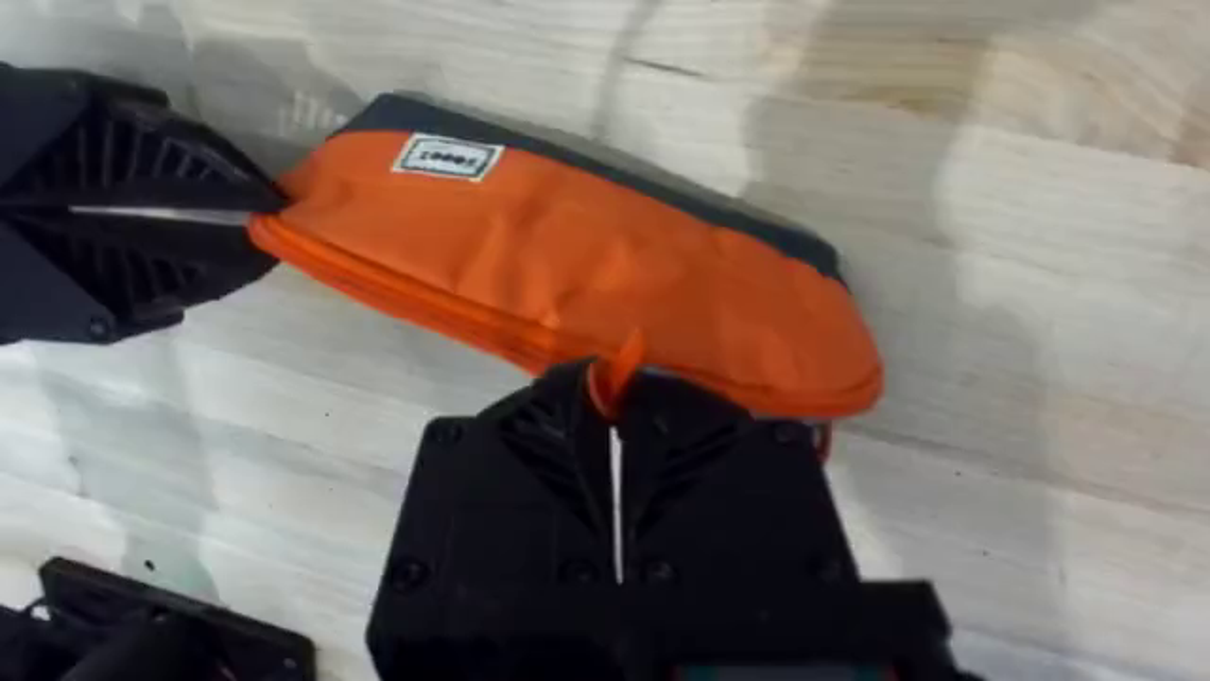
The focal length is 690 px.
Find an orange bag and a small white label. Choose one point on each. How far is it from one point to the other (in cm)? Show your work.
Orange bag: at (501, 239), depth: about 23.0 cm
Small white label: at (443, 157), depth: about 25.3 cm
Offset across the image: about 4.1 cm
Depth offset = 25.3 - 23.0 = 2.3 cm
Straight-line distance = sqrt(offset across the image^2 + depth offset^2) = sqrt(4.1^2 + 2.3^2) = 4.7 cm
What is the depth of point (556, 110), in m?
0.282
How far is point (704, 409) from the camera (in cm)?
15.2
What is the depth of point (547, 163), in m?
0.248
